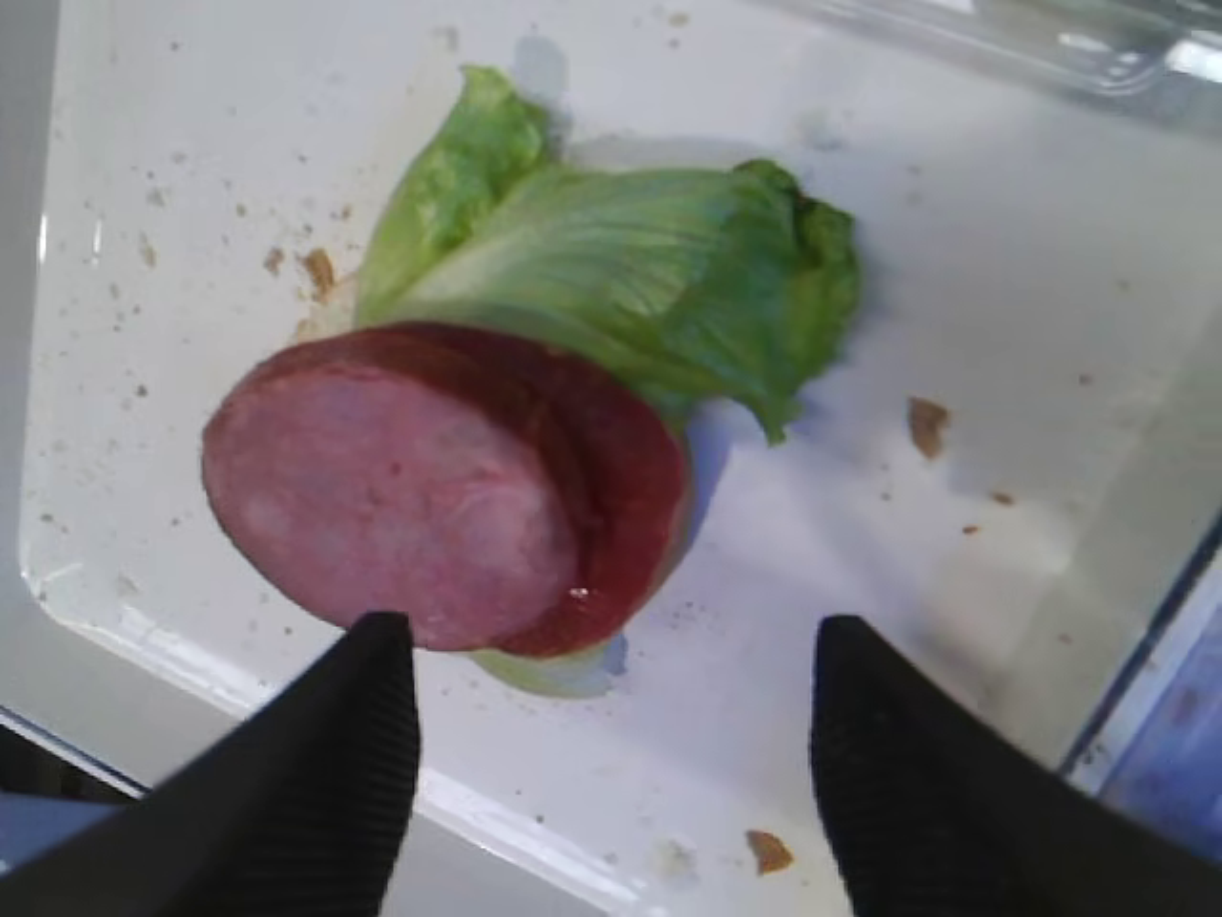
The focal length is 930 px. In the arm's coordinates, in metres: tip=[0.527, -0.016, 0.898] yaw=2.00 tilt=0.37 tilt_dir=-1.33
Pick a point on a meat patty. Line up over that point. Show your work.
Meat patty: at (384, 472)
Where the gripper would land: (741, 492)
Error right in the image ≈ -0.045 m
Error up in the image ≈ 0.016 m
Image right, in the arm's axes = (cos(yaw), sin(yaw)) = (cos(2.00), sin(2.00)) = (-0.416, 0.909)
Image up, in the arm's axes = (-sin(yaw), cos(yaw)) = (-0.909, -0.416)
Move = error right · image right + error up · image up = -0.045 · (-0.416, 0.909) + 0.016 · (-0.909, -0.416) = (0.004, -0.048) m
New position = tip + move = (0.527, -0.016) + (0.004, -0.048) = (0.531, -0.064) m
Length of the move = √(0.004² + (-0.048)²) = 0.048 m
Already lined up (within 0.02 m)? 0.048 ≥ 0.02, so no
